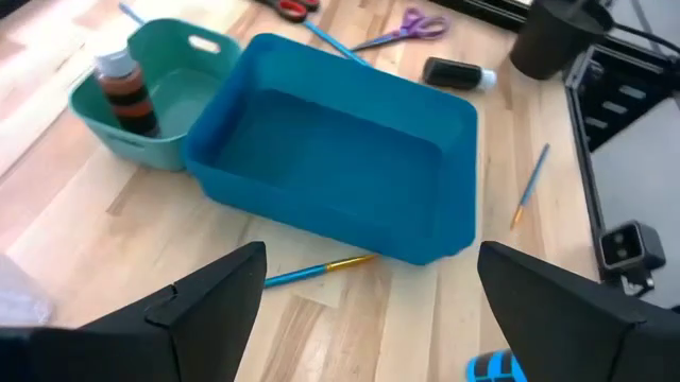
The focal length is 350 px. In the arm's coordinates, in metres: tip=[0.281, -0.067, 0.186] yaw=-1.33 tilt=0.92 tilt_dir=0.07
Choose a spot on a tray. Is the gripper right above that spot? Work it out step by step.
Tray: pixel (340, 159)
Going straight down, the gripper lands at: (300, 345)
Offset right in the picture ≈ 0.031 m
Offset up in the picture ≈ 0.193 m
Picture right, in the arm's axes = (cos(yaw), sin(yaw)) = (cos(-1.33), sin(-1.33)) = (0.238, -0.971)
Picture up, in the arm's axes = (-sin(yaw), cos(yaw)) = (0.971, 0.238)
Move = offset right × picture right + offset up × picture up = 0.031 × (0.238, -0.971) + 0.193 × (0.971, 0.238) = (0.195, 0.016) m
New position = tip + move = (0.281, -0.067) + (0.195, 0.016) = (0.476, -0.051) m
Distance to move = √(0.195² + 0.016²) = 0.196 m
Lined up (within 0.02 m)? 0.196 ≥ 0.02, so no
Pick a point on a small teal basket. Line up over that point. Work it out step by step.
Small teal basket: pixel (182, 106)
Going straight down, the gripper lands at: (300, 345)
Offset right in the picture ≈ -0.146 m
Offset up in the picture ≈ 0.233 m
Picture right, in the arm's axes = (cos(yaw), sin(yaw)) = (cos(-1.33), sin(-1.33)) = (0.238, -0.971)
Picture up, in the arm's axes = (-sin(yaw), cos(yaw)) = (0.971, 0.238)
Move = offset right × picture right + offset up × picture up = -0.146 × (0.238, -0.971) + 0.233 × (0.971, 0.238) = (0.191, 0.197) m
New position = tip + move = (0.281, -0.067) + (0.191, 0.197) = (0.472, 0.130) m
Distance to move = √(0.191² + 0.197²) = 0.274 m
Lined up before moving (within 0.02 m)? 0.274 ≥ 0.02, so no
